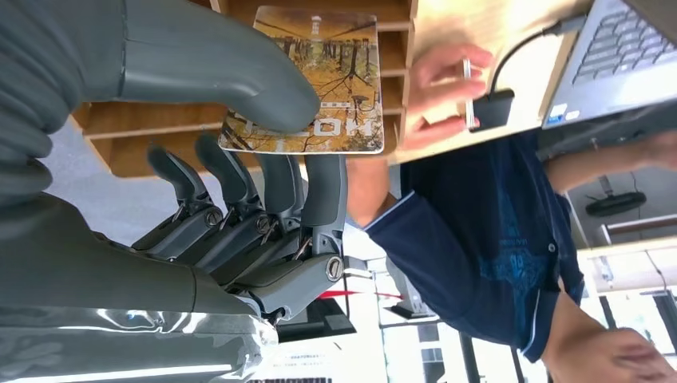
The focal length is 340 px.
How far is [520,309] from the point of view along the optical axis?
439mm

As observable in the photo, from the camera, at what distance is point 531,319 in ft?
1.451

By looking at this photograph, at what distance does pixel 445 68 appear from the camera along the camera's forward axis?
0.264 meters

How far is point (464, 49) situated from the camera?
0.254m

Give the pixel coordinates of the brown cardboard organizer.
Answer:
(160, 120)

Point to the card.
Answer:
(335, 72)
